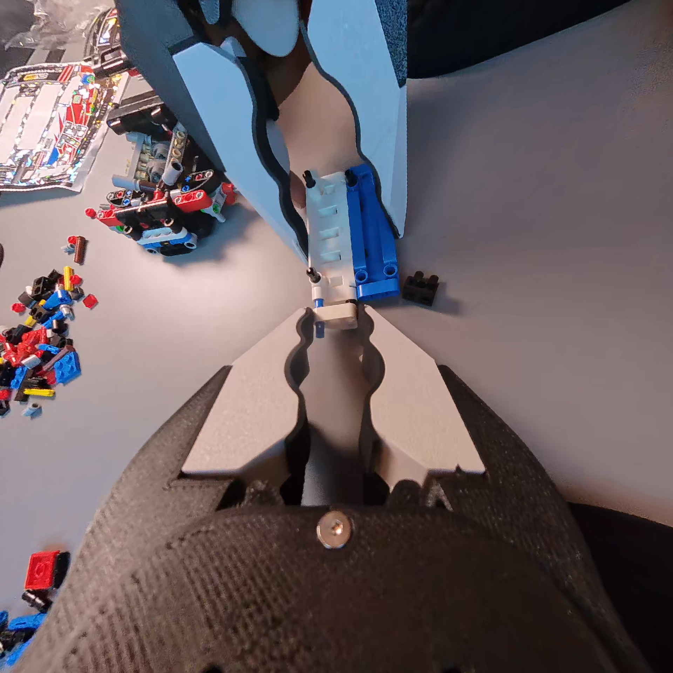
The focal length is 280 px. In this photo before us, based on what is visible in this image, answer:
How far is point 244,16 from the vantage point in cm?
11.3

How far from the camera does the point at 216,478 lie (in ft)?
0.20

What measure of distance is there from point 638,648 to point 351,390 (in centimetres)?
12.2

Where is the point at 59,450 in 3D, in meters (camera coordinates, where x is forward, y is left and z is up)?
(0.180, 0.177, -0.073)

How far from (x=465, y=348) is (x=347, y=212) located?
4.03 inches

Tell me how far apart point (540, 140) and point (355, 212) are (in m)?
0.11

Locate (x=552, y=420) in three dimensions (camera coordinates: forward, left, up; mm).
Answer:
(122, -93, -36)

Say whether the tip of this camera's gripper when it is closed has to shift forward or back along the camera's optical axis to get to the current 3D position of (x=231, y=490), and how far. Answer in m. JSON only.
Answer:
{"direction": "back", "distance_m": 0.092}

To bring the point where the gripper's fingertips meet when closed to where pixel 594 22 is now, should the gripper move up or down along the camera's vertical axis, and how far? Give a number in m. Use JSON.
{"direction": "up", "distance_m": 0.182}

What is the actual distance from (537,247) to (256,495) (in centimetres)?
16.8

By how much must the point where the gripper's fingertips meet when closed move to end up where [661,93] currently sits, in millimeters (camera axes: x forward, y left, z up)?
(0, -176, 117)

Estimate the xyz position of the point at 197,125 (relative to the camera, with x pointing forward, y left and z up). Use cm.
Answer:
(12.2, 6.0, 9.1)

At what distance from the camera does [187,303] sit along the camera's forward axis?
19.1cm

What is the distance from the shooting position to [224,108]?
0.12 metres

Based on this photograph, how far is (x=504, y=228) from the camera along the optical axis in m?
0.15

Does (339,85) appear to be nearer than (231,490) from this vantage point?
No

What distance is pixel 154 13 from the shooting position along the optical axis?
0.10m

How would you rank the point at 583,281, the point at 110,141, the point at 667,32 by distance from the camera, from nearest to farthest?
1. the point at 583,281
2. the point at 667,32
3. the point at 110,141

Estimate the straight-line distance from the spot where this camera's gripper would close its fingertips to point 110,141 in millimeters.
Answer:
303

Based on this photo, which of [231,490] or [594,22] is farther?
[594,22]

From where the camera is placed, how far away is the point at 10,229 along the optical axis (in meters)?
0.27

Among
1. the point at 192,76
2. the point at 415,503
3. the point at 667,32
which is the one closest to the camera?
the point at 415,503

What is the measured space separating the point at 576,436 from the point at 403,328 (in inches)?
3.38

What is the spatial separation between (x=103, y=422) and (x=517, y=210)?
276 millimetres

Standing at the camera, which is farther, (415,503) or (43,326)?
(43,326)

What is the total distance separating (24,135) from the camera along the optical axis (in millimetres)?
282

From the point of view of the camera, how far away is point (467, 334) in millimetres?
141
